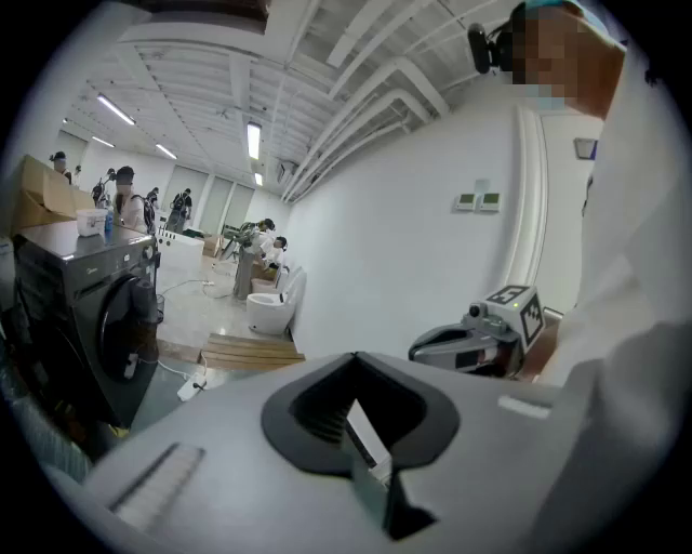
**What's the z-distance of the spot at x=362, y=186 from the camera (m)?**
1.43

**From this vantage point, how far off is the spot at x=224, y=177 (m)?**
3.62

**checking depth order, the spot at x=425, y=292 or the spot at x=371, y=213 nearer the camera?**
spot at x=425, y=292

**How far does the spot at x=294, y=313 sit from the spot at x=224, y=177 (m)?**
4.58

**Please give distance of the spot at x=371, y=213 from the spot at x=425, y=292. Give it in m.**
0.77

